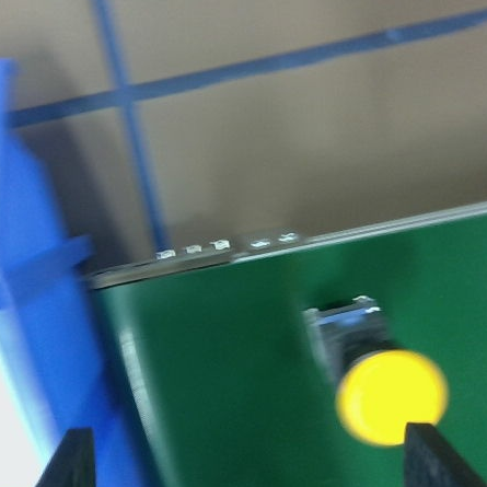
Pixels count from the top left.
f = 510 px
From the fingertips, the distance to the yellow cap comes to 9.5 cm.
